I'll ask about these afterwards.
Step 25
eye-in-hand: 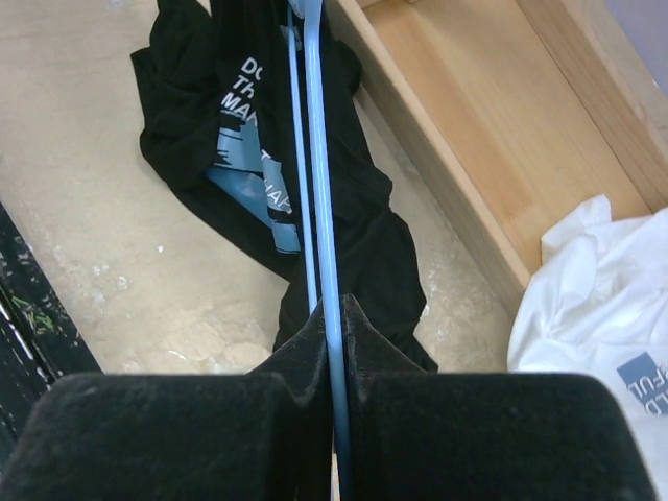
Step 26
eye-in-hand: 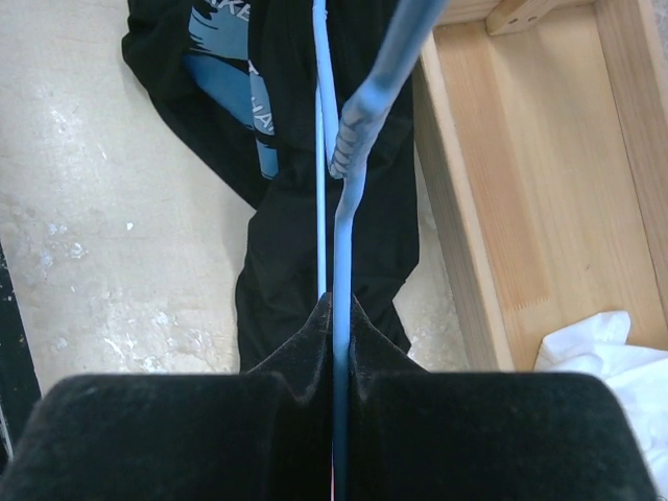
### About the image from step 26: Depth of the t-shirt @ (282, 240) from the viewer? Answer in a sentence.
I'd estimate 29.3 cm.

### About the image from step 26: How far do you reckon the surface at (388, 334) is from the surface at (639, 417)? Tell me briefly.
About 23.7 cm apart.

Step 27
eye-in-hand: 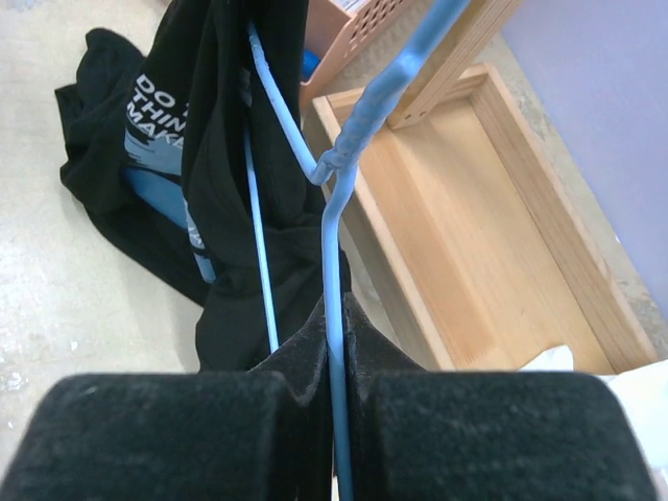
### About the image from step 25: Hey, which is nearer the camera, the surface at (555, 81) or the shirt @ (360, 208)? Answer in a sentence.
The shirt @ (360, 208) is nearer.

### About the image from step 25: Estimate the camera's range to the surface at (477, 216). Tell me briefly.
Close to 38.7 cm.

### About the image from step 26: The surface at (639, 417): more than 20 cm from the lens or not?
Yes.

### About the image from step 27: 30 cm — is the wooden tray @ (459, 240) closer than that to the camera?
No.

